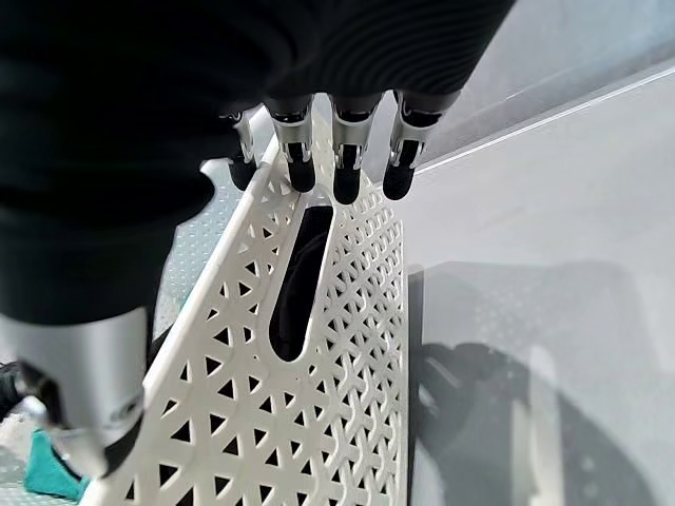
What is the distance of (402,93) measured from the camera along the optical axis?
0.270 feet

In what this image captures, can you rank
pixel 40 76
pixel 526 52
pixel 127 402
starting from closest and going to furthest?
pixel 40 76
pixel 127 402
pixel 526 52

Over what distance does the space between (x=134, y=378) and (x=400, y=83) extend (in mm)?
81

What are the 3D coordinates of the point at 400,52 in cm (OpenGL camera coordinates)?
(1.5, 4.2, -6.4)

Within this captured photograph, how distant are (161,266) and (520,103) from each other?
0.529 metres

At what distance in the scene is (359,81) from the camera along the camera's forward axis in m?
0.070

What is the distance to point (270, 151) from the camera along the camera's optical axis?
16.0 cm

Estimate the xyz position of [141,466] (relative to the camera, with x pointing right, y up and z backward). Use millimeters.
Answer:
(-35, -39, -66)

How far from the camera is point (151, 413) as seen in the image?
6.7 centimetres

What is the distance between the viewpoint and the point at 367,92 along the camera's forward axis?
0.240 ft

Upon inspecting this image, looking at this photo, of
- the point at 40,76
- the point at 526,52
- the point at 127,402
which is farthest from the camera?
the point at 526,52

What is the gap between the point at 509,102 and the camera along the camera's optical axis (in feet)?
1.465

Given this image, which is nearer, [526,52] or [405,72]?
[405,72]

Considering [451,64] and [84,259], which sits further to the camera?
[451,64]

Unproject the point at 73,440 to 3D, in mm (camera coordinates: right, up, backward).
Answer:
(-44, -30, -59)

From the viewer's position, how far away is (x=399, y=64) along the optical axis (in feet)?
0.221

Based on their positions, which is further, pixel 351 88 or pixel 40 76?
pixel 351 88

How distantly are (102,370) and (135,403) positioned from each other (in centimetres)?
1.1

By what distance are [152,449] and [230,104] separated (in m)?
0.066

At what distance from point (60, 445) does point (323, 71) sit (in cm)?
8.6

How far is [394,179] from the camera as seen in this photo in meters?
0.162

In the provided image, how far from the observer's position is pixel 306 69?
0.215 feet
